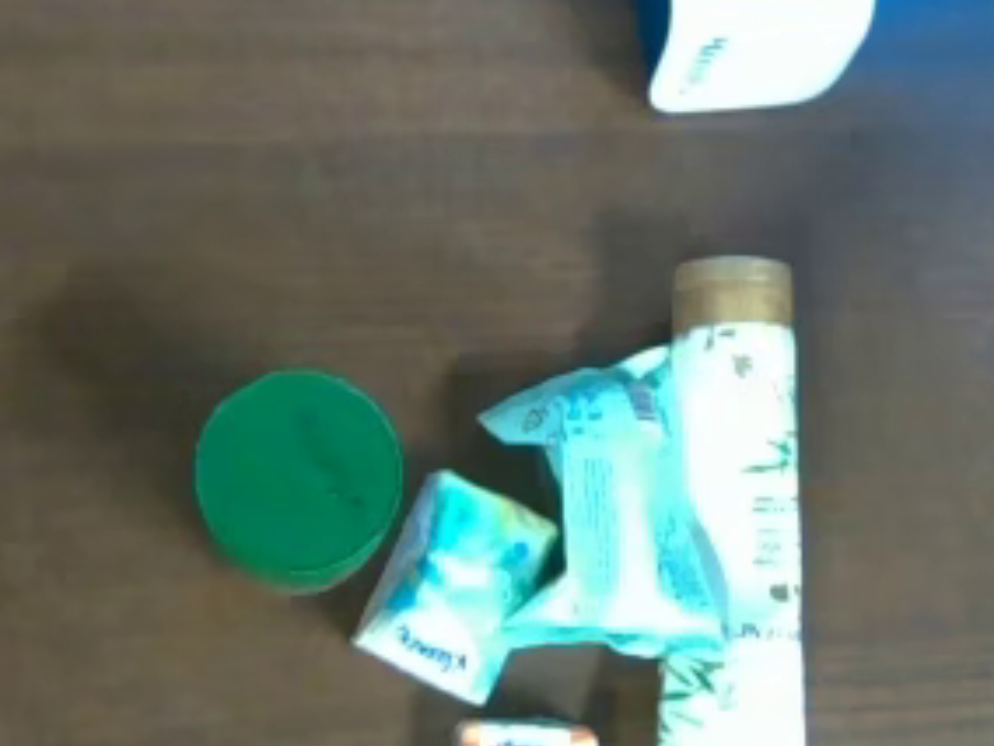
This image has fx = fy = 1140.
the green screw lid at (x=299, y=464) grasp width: 6.3 cm.
